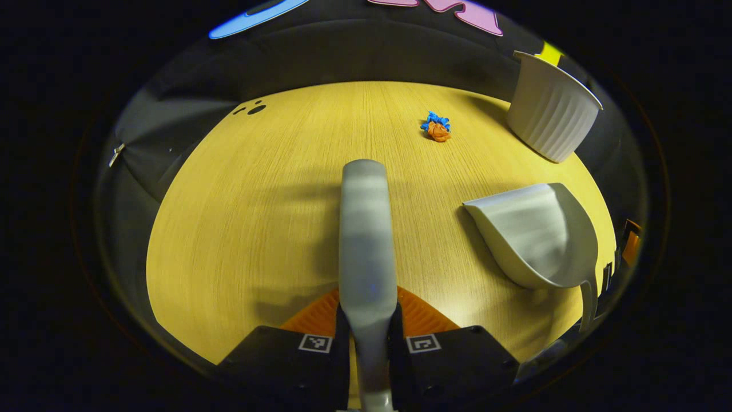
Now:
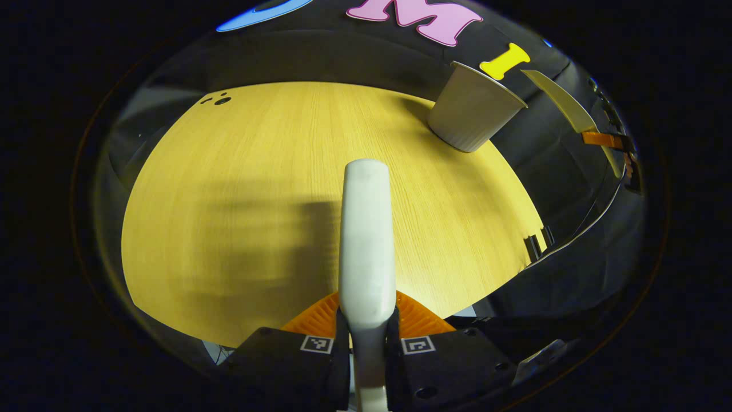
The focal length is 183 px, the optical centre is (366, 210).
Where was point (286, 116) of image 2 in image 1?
[331, 121]
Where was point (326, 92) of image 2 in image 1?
[379, 92]
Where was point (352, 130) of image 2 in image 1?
[423, 136]
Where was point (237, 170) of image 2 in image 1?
[264, 198]
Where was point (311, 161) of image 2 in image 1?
hidden
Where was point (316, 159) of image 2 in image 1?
hidden
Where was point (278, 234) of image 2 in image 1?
hidden
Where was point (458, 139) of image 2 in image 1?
[546, 147]
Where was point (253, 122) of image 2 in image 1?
[290, 131]
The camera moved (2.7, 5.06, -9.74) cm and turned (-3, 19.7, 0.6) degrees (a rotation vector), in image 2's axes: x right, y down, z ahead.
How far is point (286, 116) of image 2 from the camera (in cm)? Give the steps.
Match in image 1: (331, 121)
Lens distortion: too large to triangulate
Depth ≈ 33.8 cm
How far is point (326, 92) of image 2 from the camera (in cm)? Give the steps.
Match in image 1: (379, 92)
Lens distortion: too large to triangulate
Depth ≈ 43.2 cm
